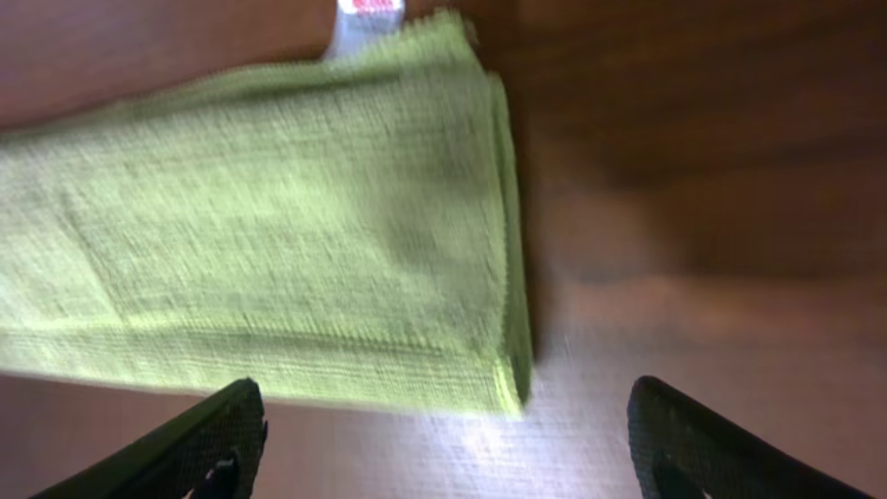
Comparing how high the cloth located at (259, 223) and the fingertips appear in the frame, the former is higher.
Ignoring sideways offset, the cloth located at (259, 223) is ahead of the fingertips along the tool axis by 7.2 centimeters.
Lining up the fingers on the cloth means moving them 6.2 centimeters to the left and 1.4 centimeters up.
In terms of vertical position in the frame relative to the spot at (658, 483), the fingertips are further up.
